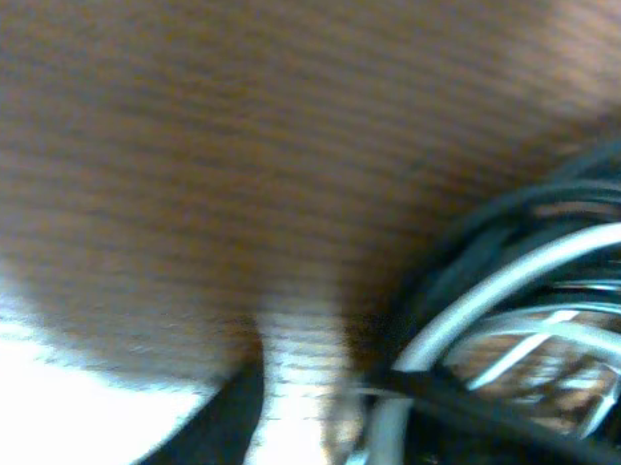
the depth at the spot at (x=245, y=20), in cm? 7.5 cm
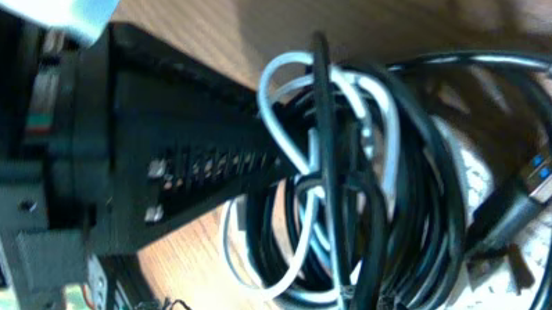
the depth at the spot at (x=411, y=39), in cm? 14.9 cm
